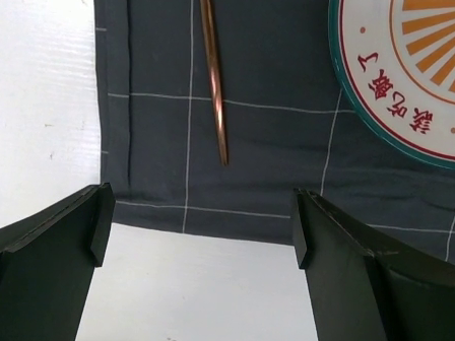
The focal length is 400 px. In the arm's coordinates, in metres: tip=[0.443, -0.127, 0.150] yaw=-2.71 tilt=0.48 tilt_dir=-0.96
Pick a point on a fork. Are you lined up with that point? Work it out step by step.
Fork: pixel (209, 46)
Spot straight below the gripper: (225, 100)
Gap right in the image: about -0.010 m
Gap up in the image: about 0.035 m
Image right, in the arm's axes = (cos(yaw), sin(yaw)) = (cos(-2.71), sin(-2.71)) = (-0.908, -0.418)
Image up, in the arm's axes = (-sin(yaw), cos(yaw)) = (0.418, -0.908)
Move = gap right * image right + gap up * image up = -0.010 * (-0.908, -0.418) + 0.035 * (0.418, -0.908) = (0.024, -0.028) m
Goal = tip + move = (0.443, -0.127) + (0.024, -0.028) = (0.467, -0.155) m
Distance to move = sqrt(0.024^2 + (-0.028)^2) = 0.037 m
Lined up (within 0.02 m)? 0.037 >= 0.02, so no
